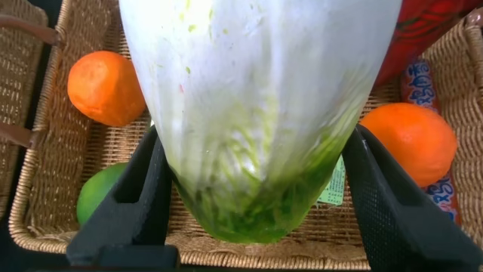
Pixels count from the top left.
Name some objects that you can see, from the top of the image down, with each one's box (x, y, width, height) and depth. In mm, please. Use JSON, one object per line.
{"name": "wicker basket", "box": [9, 0, 474, 269], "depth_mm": 265}
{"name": "red snack bag", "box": [375, 0, 108, 86], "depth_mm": 171}
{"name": "orange fruit", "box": [67, 51, 79, 75], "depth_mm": 224}
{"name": "red snack bag", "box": [401, 60, 60, 165], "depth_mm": 243}
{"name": "orange fruit", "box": [360, 103, 97, 84], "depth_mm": 189}
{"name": "green card", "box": [318, 156, 28, 50], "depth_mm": 228}
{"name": "green fruit", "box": [76, 162, 52, 63], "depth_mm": 211}

